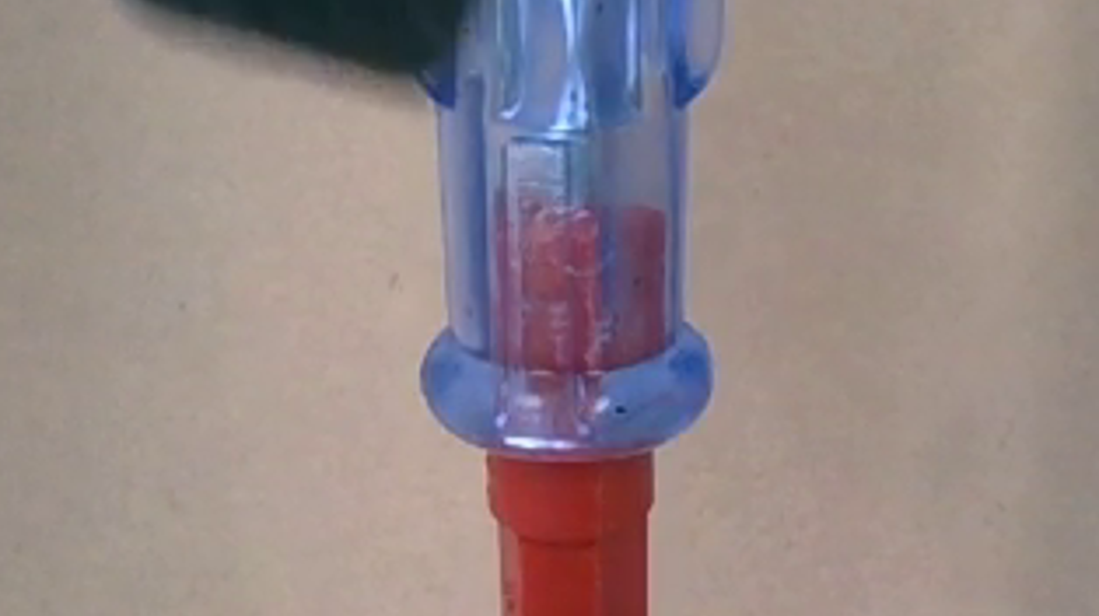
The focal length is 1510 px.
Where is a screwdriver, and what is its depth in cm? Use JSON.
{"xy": [572, 358], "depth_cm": 10.1}
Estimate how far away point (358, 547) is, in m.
0.295
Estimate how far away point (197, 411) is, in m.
0.296
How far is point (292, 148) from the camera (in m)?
0.298
